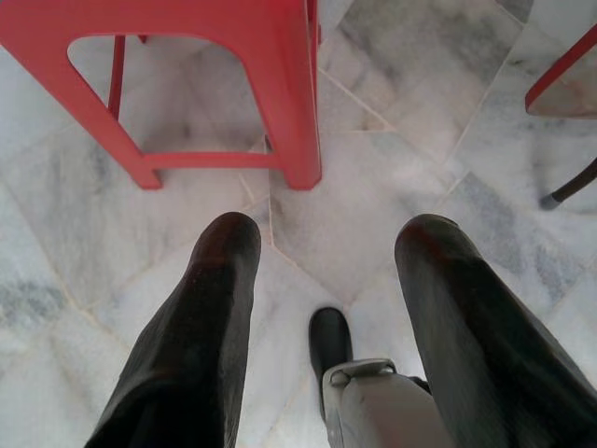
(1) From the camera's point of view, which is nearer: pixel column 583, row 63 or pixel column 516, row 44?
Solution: pixel column 583, row 63
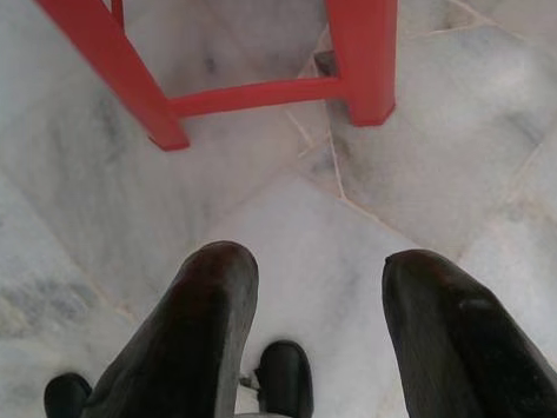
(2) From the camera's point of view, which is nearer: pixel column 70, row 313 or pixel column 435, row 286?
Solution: pixel column 435, row 286
